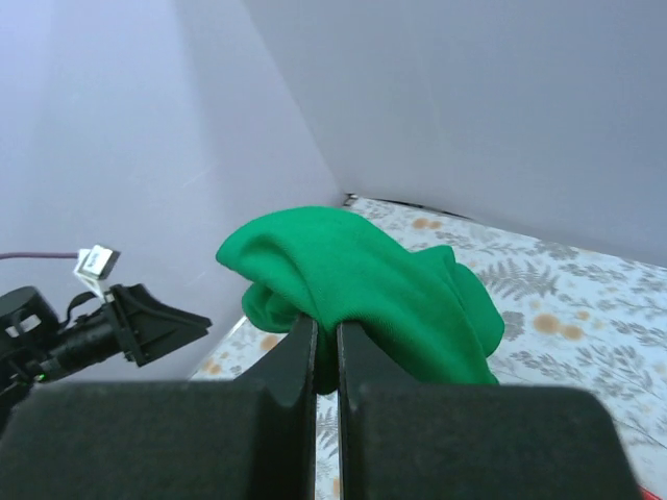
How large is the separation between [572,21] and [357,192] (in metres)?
0.70

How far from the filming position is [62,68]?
0.69 metres

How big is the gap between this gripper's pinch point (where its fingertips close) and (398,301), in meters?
0.03

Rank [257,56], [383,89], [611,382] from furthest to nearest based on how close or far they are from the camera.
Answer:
[257,56]
[383,89]
[611,382]

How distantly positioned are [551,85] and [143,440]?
0.73 m

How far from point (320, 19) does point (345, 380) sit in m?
0.87

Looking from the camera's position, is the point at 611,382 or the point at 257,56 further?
the point at 257,56

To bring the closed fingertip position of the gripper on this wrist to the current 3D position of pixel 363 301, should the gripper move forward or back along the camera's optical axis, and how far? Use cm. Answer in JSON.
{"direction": "back", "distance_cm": 2.3}

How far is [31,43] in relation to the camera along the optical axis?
2.138ft

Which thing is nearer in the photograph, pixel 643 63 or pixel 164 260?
pixel 643 63

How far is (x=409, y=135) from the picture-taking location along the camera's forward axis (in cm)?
88.9

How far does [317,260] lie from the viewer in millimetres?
131

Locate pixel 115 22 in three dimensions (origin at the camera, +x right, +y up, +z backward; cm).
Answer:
(-39.0, 41.5, -72.2)

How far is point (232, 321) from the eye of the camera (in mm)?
1061

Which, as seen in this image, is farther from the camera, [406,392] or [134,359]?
[134,359]

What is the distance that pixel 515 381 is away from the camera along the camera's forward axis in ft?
2.12

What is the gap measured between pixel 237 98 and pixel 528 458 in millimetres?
988

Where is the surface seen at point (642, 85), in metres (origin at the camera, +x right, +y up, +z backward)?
(0.407, 0.222, -0.533)

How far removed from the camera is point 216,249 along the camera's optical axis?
0.97 metres

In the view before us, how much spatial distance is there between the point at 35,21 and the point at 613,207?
3.260ft

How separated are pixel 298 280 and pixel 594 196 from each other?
73.4cm

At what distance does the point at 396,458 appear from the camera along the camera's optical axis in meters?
0.03

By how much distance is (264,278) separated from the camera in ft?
0.44

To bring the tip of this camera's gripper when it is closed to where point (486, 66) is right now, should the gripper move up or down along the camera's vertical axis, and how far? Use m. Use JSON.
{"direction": "up", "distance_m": 0.325}

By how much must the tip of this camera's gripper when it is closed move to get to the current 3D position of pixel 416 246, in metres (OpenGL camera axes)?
(0.191, 0.038, -0.792)

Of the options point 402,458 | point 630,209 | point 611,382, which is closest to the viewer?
point 402,458

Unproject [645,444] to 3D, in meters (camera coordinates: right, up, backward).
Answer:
(0.405, -0.247, -0.526)
